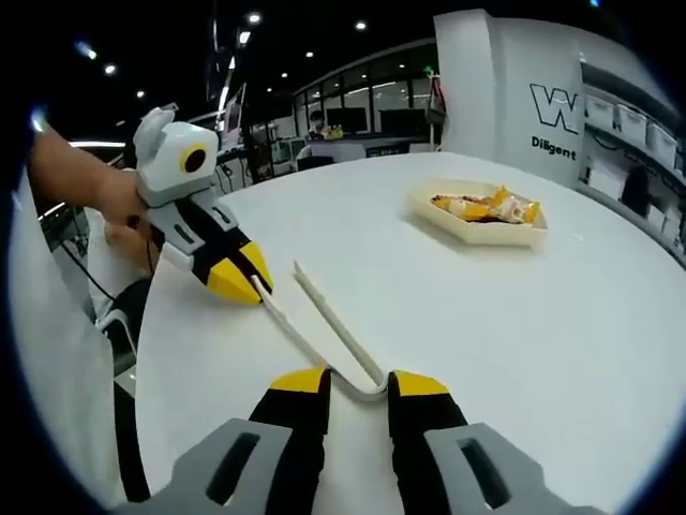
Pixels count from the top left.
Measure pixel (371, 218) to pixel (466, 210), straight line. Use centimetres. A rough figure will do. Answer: ~13 cm
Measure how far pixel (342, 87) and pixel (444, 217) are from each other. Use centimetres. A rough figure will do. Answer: ~522 cm
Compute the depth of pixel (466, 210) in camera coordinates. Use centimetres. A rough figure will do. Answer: ~23 cm
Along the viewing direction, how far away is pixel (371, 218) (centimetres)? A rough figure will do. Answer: ~32 cm
